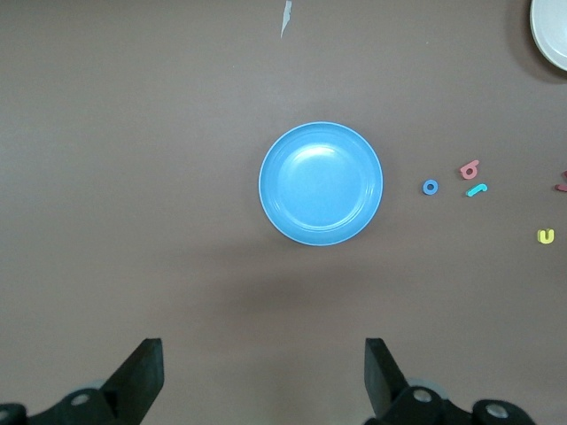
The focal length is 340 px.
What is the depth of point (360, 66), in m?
0.541
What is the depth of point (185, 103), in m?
0.550
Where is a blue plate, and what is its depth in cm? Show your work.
Pixel: (320, 185)
Edge pixels: (259, 184), (382, 184)
Apparent size = 382 - 259 = 123 px
Physical size ≈ 19.6 cm
Distance = focal length × physical size / apparent size = 340 × 19.6 / 123 = 54.2 cm
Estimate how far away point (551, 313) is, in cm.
60.4
